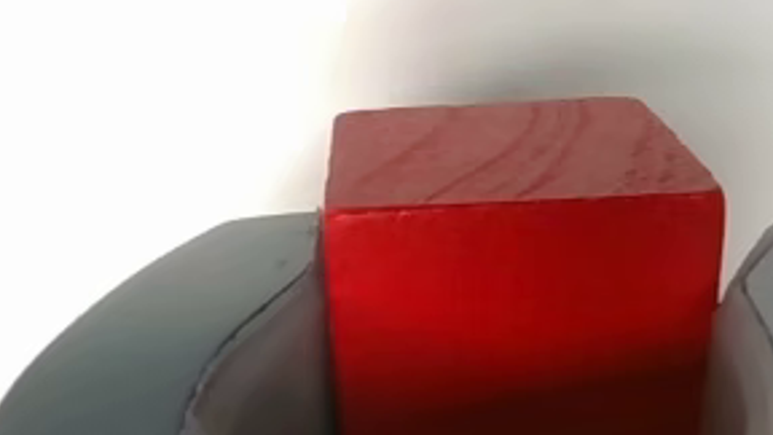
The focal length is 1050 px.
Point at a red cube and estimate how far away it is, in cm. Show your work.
Position in the image: (522, 253)
Opposite edges: (332, 319), (713, 310)
Apparent size = √((713 - 332)² + (319 - 310)²) = 381 px
Physical size ≈ 3.8 cm
Distance = focal length · physical size / apparent size = 1050 · 3.8 / 381 = 10.5 cm
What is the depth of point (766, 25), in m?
0.23
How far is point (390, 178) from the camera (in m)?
0.11
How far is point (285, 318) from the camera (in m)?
0.10
